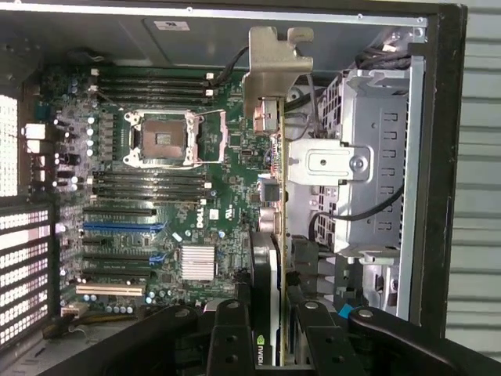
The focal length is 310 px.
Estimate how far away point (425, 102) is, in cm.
25.3
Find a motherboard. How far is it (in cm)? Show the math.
Location: (160, 157)
Opposite edges: (154, 69), (154, 304)
Apparent span = 304 - 69 = 235 px
Real span: about 30.3 cm
Distance = focal length * real span / apparent span = 310 * 30.3 / 235 = 40.0 cm
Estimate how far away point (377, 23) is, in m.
0.25
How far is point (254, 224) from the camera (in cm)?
40.3
